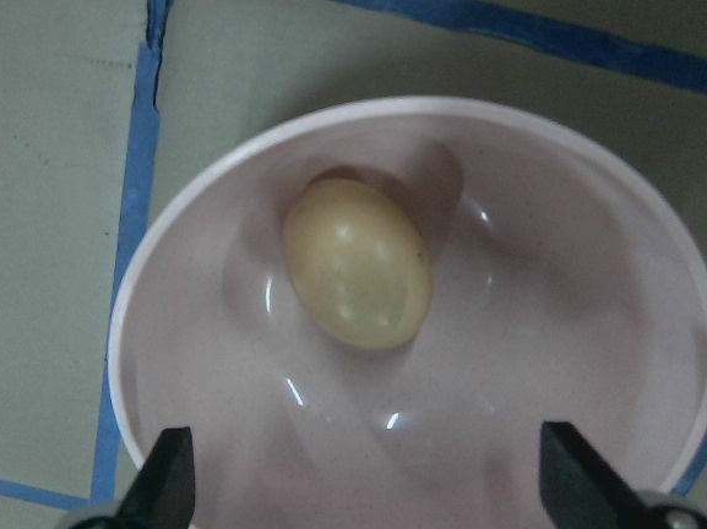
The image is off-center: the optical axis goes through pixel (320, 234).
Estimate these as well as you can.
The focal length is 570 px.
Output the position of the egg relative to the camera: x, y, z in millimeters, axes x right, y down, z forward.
(11, 8, 170)

